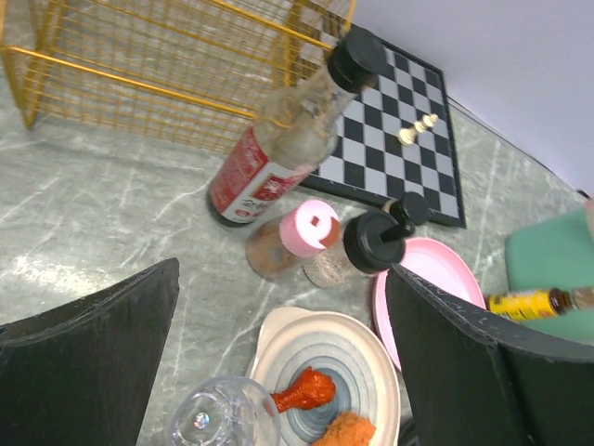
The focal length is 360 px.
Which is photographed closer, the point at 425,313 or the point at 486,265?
the point at 425,313

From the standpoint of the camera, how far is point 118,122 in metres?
0.381

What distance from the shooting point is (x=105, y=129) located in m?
0.372

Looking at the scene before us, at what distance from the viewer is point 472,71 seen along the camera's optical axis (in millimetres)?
655

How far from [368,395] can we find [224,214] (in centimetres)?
25.9

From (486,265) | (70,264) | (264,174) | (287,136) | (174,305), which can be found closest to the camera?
(174,305)

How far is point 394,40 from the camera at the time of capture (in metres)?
0.632

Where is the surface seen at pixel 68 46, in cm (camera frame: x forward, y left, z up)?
(38.0, 24.1, 18.9)

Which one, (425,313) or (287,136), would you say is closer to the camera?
(425,313)

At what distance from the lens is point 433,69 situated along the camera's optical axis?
0.663 metres

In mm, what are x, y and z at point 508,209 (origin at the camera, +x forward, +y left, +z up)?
(667, -393, 29)

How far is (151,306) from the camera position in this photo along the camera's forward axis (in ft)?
0.398

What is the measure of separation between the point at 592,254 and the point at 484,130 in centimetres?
32.1

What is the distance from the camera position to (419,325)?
0.106 meters

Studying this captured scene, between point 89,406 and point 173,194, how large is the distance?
31.9 centimetres

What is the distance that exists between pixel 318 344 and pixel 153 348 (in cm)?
29.9

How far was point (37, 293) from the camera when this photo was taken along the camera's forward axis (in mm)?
305

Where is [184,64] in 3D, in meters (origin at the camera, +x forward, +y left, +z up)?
(0.437, 0.135, 0.195)

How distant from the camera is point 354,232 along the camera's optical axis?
13.74 inches

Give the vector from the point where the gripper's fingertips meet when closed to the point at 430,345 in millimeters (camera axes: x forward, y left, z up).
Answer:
(-51, -42, -15)

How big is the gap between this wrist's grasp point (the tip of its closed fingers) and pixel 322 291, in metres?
0.293

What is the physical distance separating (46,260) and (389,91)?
512 millimetres

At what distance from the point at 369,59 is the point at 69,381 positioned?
0.654 ft

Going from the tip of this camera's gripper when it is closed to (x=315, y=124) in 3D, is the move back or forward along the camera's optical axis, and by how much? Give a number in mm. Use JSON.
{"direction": "forward", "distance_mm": 96}

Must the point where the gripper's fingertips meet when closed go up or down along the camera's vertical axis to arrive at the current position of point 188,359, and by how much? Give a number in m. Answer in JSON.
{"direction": "down", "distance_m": 0.109}

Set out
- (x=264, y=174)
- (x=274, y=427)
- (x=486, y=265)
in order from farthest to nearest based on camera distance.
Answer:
(x=486, y=265), (x=274, y=427), (x=264, y=174)

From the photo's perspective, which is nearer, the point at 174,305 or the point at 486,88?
the point at 174,305
